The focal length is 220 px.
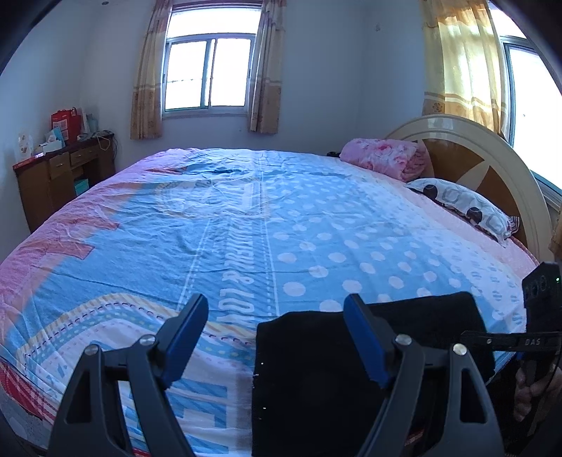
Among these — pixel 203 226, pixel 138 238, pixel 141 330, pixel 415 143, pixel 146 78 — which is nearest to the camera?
pixel 141 330

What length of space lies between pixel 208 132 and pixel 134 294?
7.390ft

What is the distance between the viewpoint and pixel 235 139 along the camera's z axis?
2.131 meters

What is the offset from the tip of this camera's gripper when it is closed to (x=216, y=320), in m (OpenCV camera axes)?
(-0.068, 0.059, 0.103)

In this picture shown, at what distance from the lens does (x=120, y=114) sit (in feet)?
5.429

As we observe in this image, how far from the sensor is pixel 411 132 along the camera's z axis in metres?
1.295

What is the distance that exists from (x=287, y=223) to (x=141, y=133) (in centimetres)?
223.1

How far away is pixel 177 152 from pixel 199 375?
1377 mm

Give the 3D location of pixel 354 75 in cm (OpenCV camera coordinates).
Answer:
(95.5, -196.3, 187.3)

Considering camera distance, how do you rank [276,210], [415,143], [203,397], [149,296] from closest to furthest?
[203,397] → [149,296] → [276,210] → [415,143]

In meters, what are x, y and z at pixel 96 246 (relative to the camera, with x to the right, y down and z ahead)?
(-0.332, 0.013, 0.301)

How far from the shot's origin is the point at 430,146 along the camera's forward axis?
1143 mm

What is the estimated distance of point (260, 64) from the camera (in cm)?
163.1

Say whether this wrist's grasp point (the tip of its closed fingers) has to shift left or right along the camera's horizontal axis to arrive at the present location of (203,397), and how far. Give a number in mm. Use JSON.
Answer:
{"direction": "left", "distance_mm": 65}

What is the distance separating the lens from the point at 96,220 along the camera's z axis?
377mm

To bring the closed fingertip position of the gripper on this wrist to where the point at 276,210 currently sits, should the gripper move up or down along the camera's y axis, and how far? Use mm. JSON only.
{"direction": "up", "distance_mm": 106}

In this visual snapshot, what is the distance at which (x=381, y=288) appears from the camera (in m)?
0.301

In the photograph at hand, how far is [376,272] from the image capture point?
1.095 feet

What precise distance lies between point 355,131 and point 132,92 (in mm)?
2660

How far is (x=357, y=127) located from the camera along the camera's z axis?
2.197 m

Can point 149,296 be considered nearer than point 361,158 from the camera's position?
Yes

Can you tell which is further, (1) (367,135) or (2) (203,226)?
(1) (367,135)

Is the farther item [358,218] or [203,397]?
[358,218]

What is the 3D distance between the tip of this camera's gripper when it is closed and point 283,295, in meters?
0.158

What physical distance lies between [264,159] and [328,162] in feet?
1.334

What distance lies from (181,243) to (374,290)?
0.330m

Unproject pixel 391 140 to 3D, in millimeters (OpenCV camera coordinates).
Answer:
(793, -676, 1199)
